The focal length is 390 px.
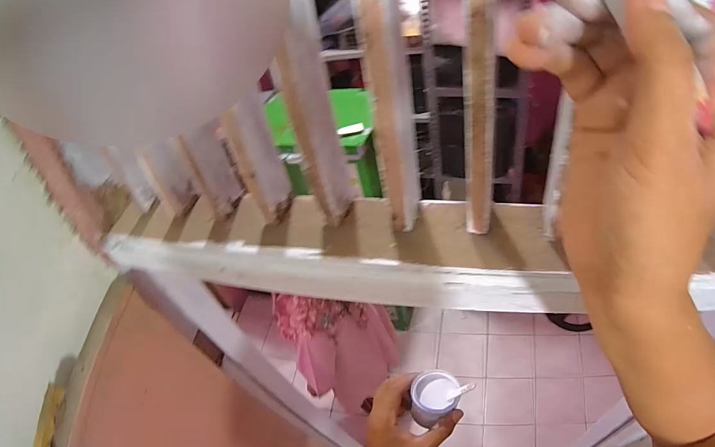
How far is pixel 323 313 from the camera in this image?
125.4 cm

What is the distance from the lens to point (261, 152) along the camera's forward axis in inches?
13.58

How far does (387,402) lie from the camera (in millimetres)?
416

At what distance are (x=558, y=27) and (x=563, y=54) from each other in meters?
0.017

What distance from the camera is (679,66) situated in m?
0.082

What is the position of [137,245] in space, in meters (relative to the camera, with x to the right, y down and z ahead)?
(-0.278, 0.027, 0.436)

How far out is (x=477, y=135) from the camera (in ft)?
0.842

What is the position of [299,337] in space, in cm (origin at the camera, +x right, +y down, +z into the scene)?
(-20.7, 38.0, 128.8)

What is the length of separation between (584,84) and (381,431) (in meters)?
0.401

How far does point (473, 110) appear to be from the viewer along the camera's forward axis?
245 mm

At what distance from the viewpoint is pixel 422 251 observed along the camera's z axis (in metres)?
0.327

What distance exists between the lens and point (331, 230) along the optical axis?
36.6 cm

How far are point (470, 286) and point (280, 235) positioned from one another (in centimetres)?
18.8

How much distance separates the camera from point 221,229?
0.407 metres

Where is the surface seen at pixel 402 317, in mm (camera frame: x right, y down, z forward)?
(265, 578, 2356)
